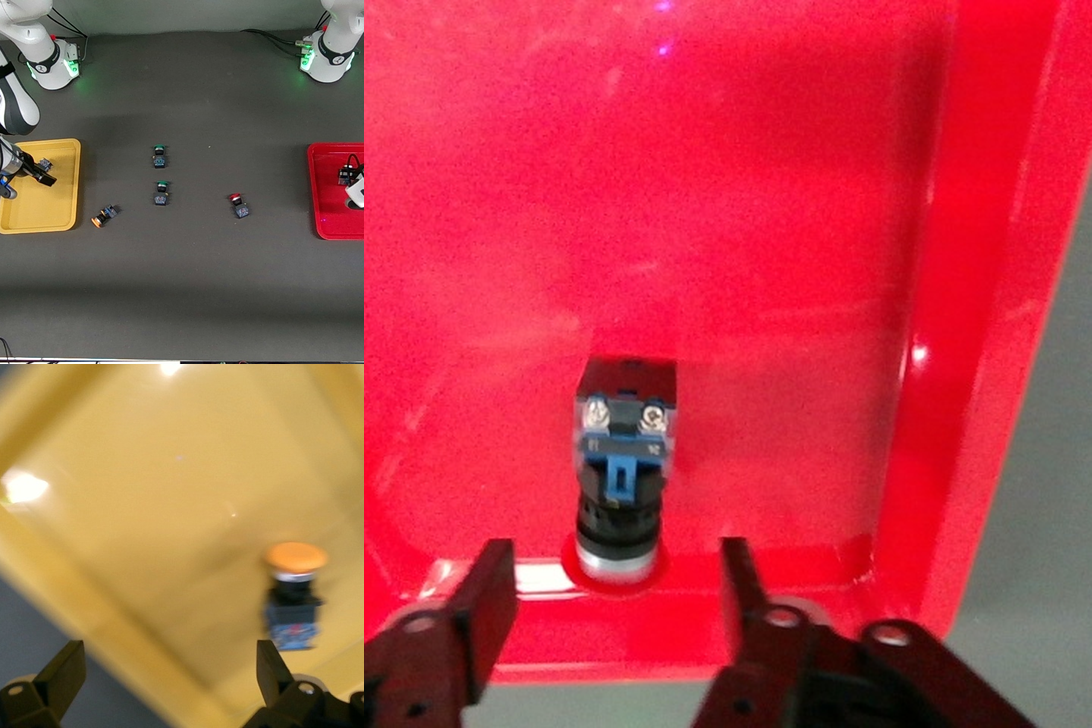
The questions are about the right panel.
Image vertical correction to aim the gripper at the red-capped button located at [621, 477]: up
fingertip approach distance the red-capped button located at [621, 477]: 0.6 cm
